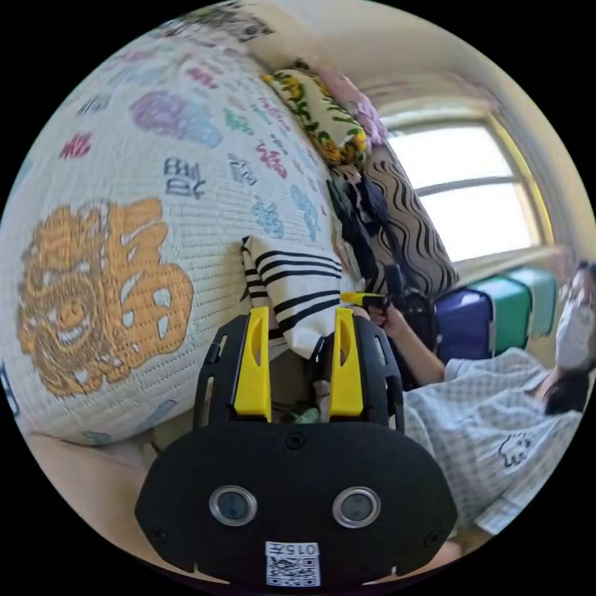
Comparing the spot at pixel (x=208, y=248) and the spot at pixel (x=158, y=383), the more distant object is the spot at pixel (x=208, y=248).
From the lens, the spot at pixel (x=263, y=413) is about 61 mm away.
The range from the camera to the spot at pixel (x=248, y=210) is 261 mm.
The camera sees the spot at pixel (x=421, y=297) at a depth of 859 mm.
